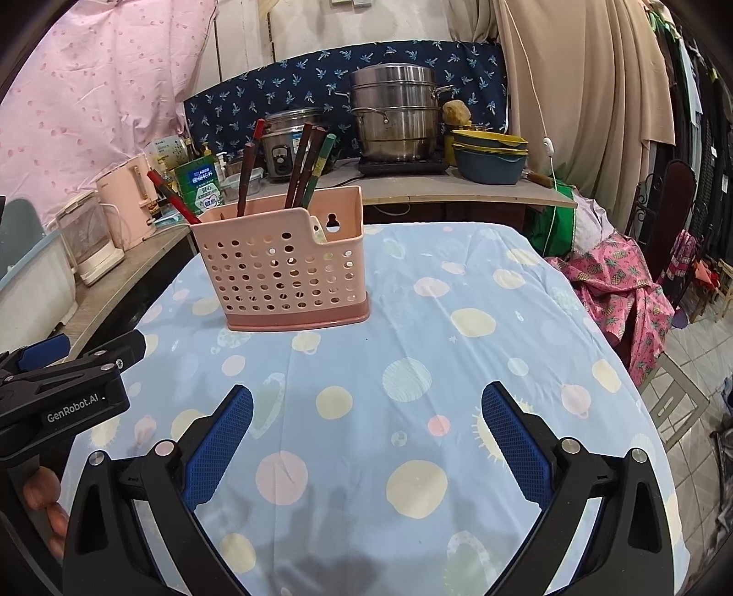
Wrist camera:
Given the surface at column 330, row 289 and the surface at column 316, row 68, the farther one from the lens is the surface at column 316, row 68.
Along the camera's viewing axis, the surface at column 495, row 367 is 260 mm out.
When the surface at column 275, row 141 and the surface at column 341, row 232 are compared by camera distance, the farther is the surface at column 275, row 141.
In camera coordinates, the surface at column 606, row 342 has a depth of 266 mm.
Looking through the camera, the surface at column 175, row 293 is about 418 mm away.
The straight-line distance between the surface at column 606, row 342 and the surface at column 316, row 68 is 1275 mm.
